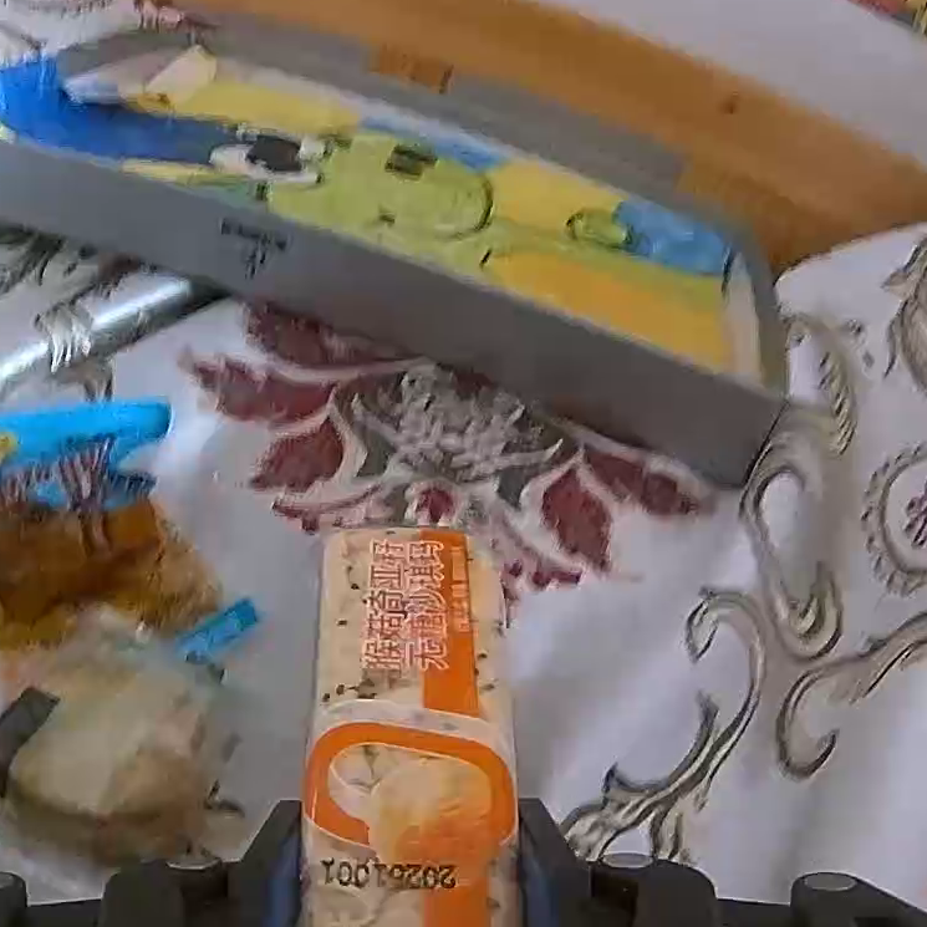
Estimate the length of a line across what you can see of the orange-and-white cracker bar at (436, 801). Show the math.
Actual span ≈ 3.1 cm
Endpoints: (302, 808), (517, 798)
Span in the image = √((517 − 302)² + (808 − 798)²) = 215 px
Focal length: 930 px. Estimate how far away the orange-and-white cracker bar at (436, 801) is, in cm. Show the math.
Distance = focal length × actual span ÷ span in the image = 930 × 3.1 ÷ 215 = 13.4 cm
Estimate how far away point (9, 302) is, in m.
0.309
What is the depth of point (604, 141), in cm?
46.7
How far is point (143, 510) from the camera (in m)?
0.241
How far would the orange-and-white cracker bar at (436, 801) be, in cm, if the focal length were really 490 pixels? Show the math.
Distance = focal length × actual span ÷ span in the image = 490 × 3.1 ÷ 215 = 7.1 cm
